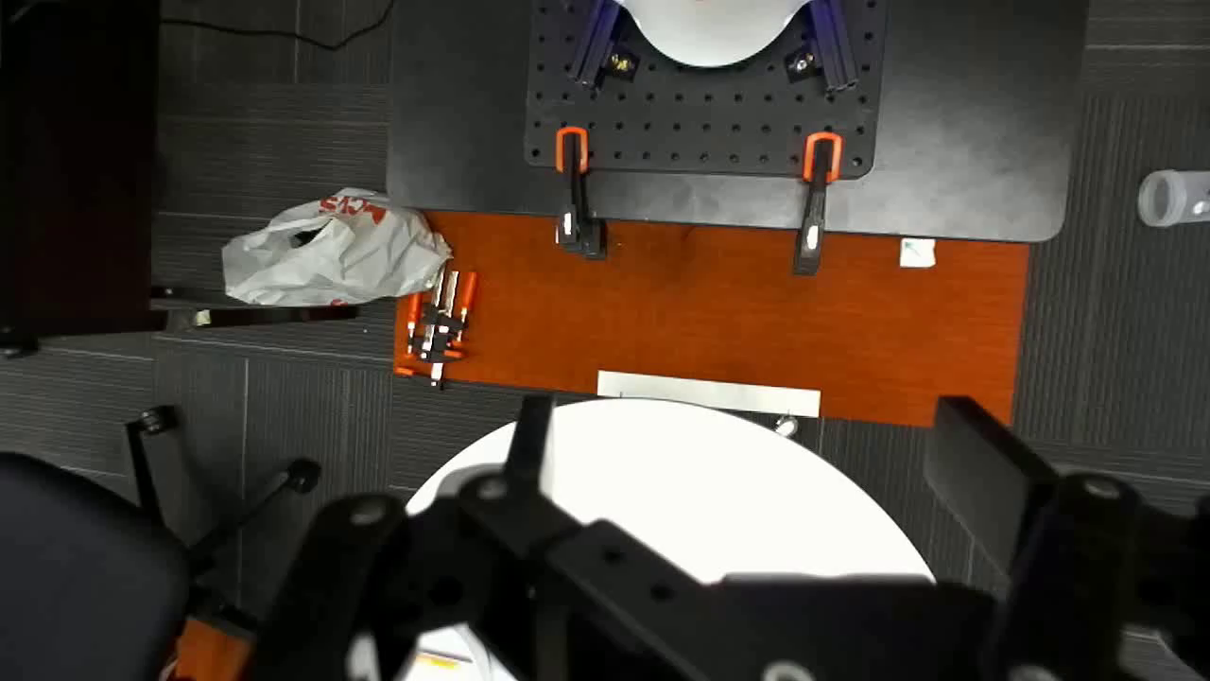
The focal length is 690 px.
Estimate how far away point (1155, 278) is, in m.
1.27
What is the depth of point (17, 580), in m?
1.23
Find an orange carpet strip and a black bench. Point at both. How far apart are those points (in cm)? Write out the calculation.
Orange carpet strip: pixel (700, 302), depth ≈ 142.4 cm
Black bench: pixel (464, 132), depth ≈ 66.2 cm
Gap in the image plane ≈ 34.4 cm
Depth gap = 142.4 - 66.2 = 76.2 cm
Straight-line distance = √(gap in the image plane² + depth gap²) = √(34.4² + 76.2²) = 83.6 cm
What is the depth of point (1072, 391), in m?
1.31
